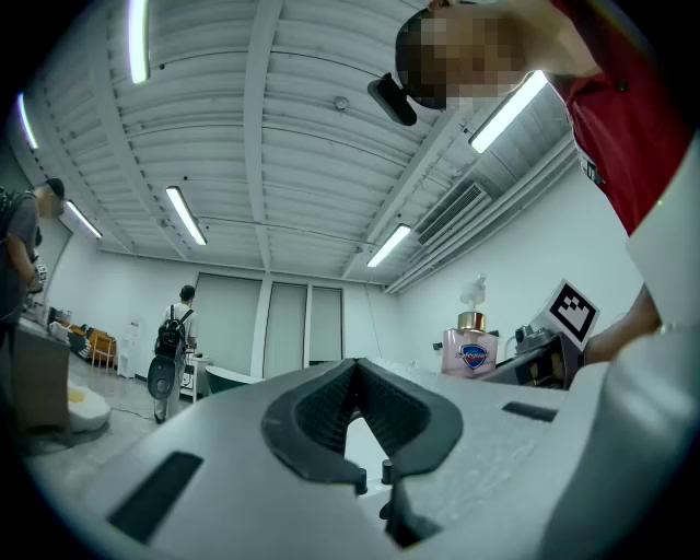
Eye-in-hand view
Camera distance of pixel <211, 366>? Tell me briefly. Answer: Its depth is about 2.24 m.
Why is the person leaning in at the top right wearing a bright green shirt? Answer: The shirt on the person at the top right is red, not green.
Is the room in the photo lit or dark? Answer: Lit
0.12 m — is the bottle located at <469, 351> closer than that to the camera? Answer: No
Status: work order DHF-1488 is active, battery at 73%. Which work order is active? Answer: The active work order is DHF-1488.
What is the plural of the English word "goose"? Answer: Geese
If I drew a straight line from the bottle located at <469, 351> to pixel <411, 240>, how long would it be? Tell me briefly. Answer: I'd say 3.19 m.
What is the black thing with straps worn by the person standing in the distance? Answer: Backpack
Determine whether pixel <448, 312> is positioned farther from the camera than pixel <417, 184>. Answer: Yes
